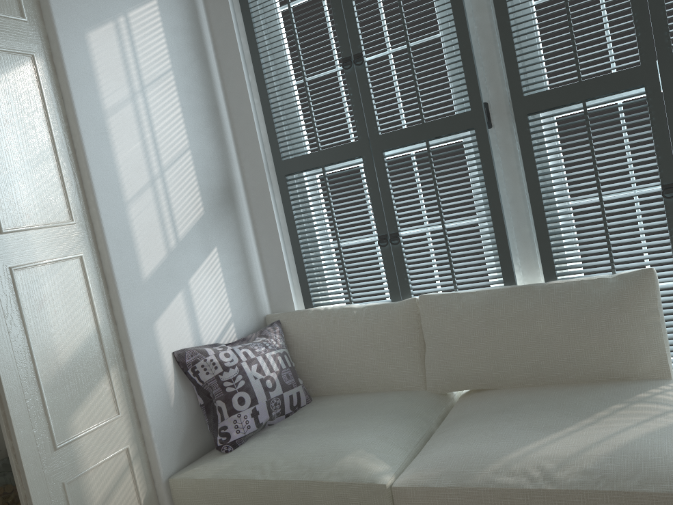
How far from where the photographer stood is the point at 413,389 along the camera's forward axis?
7.14ft

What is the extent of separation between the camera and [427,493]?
1.53 m

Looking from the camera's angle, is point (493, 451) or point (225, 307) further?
point (225, 307)

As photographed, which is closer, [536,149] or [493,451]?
[493,451]

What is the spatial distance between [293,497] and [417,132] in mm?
1280

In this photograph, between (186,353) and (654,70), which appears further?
(186,353)

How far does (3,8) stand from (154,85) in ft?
1.78

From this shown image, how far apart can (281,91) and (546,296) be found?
4.31ft

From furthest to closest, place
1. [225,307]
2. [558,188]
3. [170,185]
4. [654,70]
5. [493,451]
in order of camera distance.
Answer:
[225,307] → [170,185] → [558,188] → [654,70] → [493,451]

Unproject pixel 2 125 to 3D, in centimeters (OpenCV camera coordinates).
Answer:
(-92, -35, 167)

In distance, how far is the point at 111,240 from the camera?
1.89 metres

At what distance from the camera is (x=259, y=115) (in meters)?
2.52

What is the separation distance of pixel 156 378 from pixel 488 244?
121cm

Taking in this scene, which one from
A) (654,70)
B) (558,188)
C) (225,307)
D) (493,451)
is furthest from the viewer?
(225,307)

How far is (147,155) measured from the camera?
2084 millimetres

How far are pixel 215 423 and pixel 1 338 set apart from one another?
0.74 meters

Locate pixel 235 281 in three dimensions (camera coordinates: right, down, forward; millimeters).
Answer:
(-402, 114, 2405)

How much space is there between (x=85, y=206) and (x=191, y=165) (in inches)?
19.9

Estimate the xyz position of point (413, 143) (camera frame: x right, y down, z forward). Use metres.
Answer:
(0.28, -0.39, 2.19)

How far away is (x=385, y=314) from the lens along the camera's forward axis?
2254 millimetres

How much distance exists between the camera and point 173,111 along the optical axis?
2.23 metres

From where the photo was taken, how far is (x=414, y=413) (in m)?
1.98

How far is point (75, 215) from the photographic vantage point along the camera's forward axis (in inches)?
72.1
